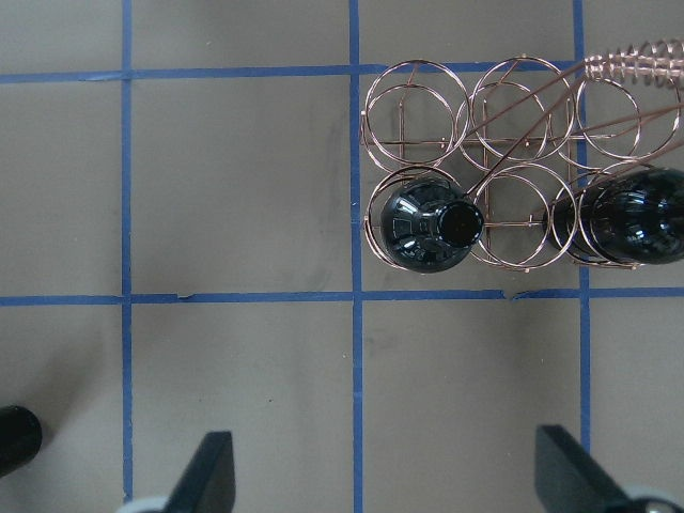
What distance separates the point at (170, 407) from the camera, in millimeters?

525 mm

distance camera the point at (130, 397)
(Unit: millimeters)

526 mm

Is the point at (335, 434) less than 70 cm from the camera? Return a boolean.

true

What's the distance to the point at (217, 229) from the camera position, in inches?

21 in

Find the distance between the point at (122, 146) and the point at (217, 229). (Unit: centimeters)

13 cm

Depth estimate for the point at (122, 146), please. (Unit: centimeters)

53 cm

